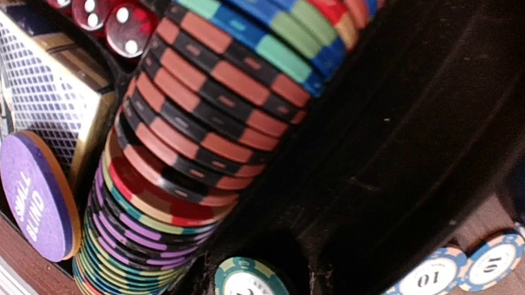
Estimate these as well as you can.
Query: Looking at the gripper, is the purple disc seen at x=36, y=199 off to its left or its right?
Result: left
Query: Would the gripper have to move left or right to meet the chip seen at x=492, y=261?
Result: right
